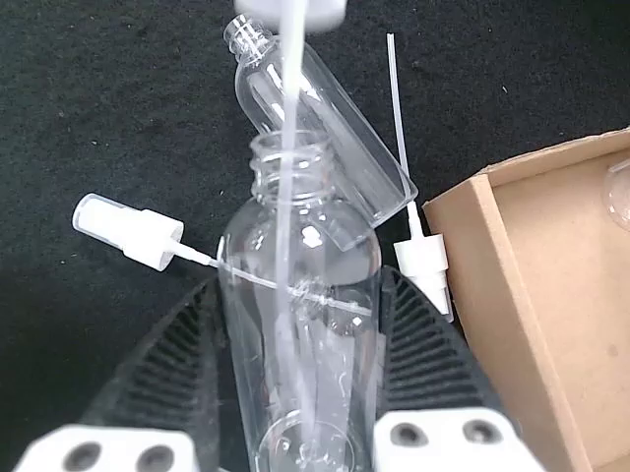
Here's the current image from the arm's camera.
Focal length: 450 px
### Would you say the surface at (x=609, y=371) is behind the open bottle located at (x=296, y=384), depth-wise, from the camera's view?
Yes.

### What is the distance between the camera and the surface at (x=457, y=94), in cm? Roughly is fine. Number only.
24

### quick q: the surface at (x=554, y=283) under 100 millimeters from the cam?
No.

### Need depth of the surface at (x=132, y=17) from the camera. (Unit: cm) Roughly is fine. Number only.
22

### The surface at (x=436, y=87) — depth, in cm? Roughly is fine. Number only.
24

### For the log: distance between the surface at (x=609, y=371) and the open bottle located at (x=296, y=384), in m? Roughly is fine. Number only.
0.19

